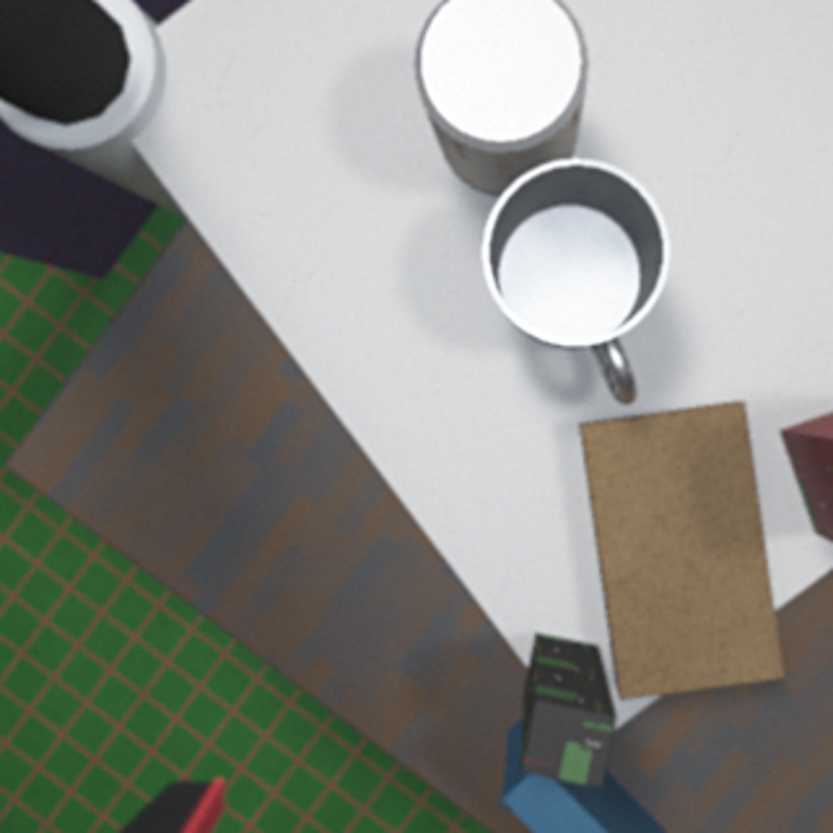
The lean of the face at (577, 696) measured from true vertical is 1°.
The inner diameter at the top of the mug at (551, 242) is 7.7 cm.
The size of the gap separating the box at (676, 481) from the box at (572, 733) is 0.6 cm.
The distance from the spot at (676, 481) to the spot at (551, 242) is 14.0 cm.
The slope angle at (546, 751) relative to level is 0°.
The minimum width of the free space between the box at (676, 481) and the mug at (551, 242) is 1.2 cm.
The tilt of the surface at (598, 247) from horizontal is 0°.
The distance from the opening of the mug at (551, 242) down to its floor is 9.1 cm.
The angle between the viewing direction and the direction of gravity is 7°.
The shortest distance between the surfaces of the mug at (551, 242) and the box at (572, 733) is 12.7 cm.
